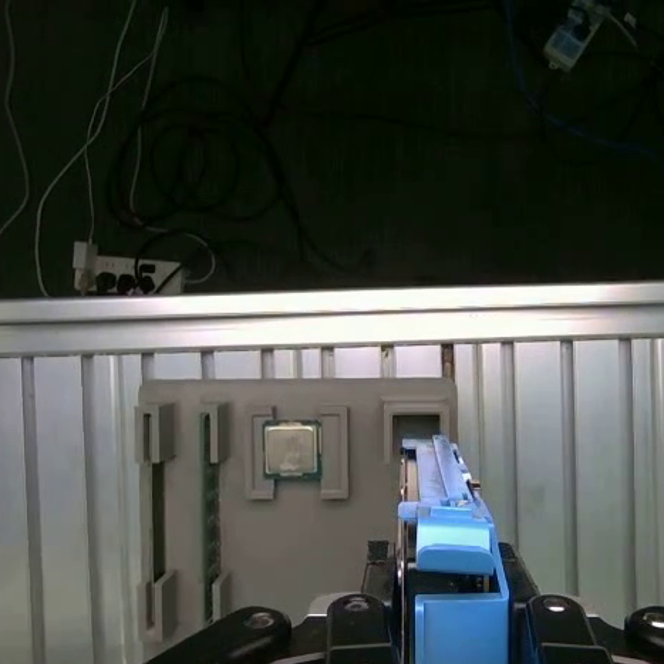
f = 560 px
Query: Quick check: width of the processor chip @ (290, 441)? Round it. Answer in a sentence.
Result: The processor chip @ (290, 441) has a width of 3 centimetres.
